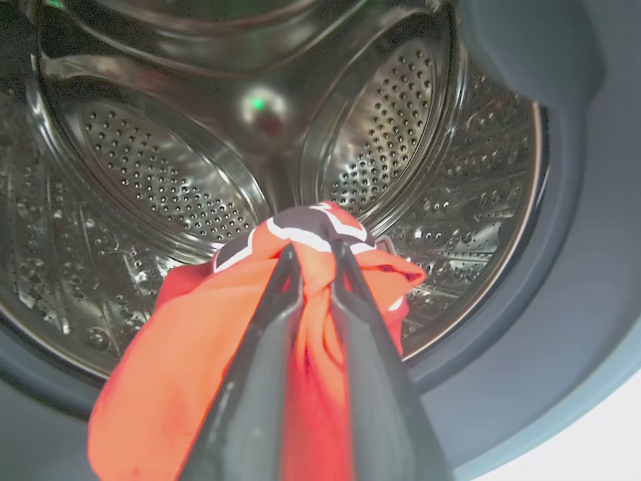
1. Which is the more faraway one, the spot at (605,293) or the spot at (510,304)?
The spot at (510,304).
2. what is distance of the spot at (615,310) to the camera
14.2 centimeters.
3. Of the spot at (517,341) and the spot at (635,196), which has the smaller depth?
The spot at (635,196).
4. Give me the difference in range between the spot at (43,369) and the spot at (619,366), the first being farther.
4.6 centimeters.
